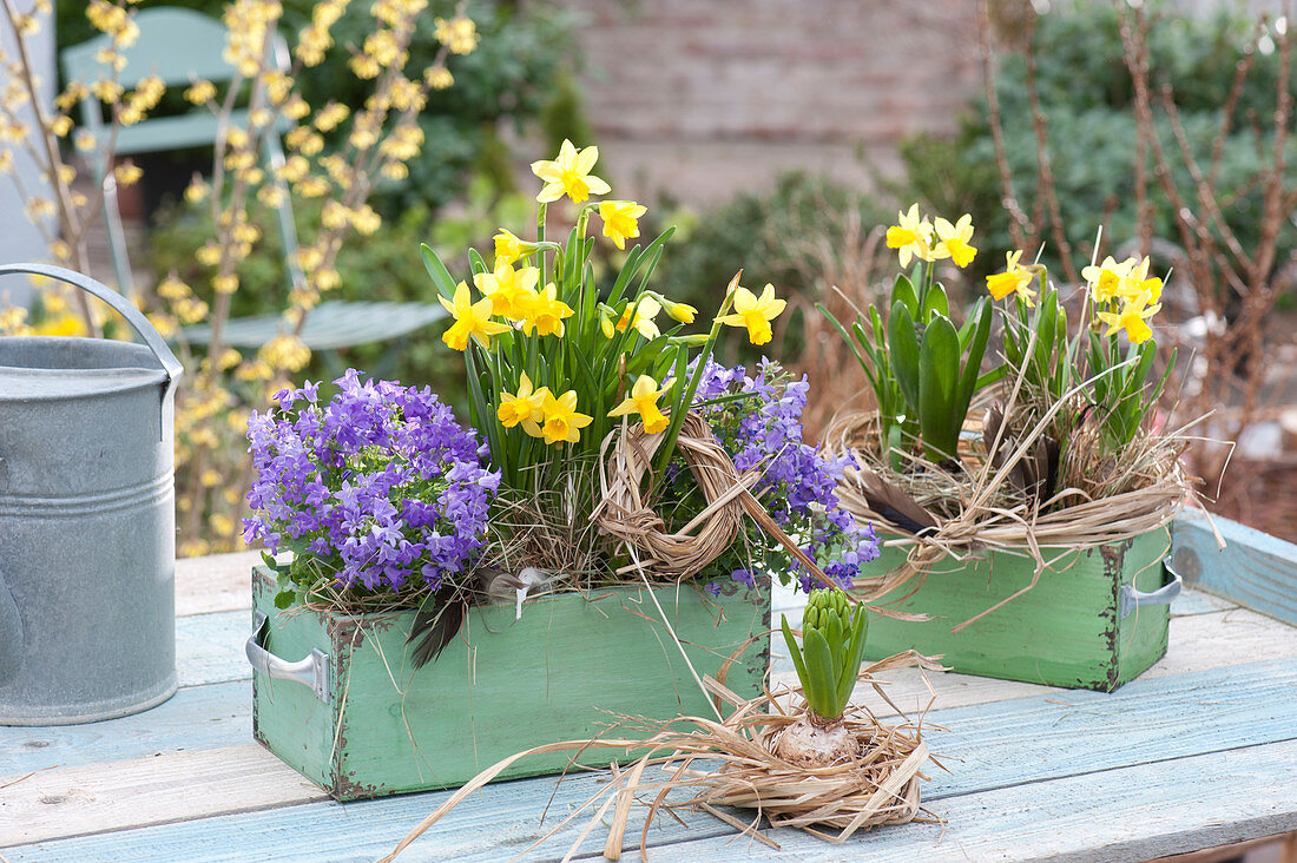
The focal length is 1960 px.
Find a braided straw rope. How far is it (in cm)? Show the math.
Pixel: (647, 522)
Edge pixels: (604, 441), (728, 548)
Span in the image = √((728 - 604)² + (548 - 441)²) = 164 px
Physical span ≈ 10.4 cm
Distance = focal length · physical span / span in the image = 1960 · 10.4 / 164 = 124.3 cm
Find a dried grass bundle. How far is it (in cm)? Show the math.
Pixel: (748, 771)
Edge pixels: (386, 857), (930, 756)
Span in the image = √((930 - 386)² + (857 - 756)²) = 553 px
Physical span ≈ 34.1 cm
Distance = focal length · physical span / span in the image = 1960 · 34.1 / 553 = 120.9 cm
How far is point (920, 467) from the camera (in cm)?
146.1
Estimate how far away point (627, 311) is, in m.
1.249
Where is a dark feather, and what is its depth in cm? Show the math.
Pixel: (895, 505)
Edge pixels: (858, 474), (934, 532)
Span in the image = √((934 - 858)² + (532 - 474)²) = 96 px
Physical span ≈ 6.8 cm
Distance = focal length · physical span / span in the image = 1960 · 6.8 / 96 = 138.8 cm
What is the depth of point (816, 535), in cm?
130.5
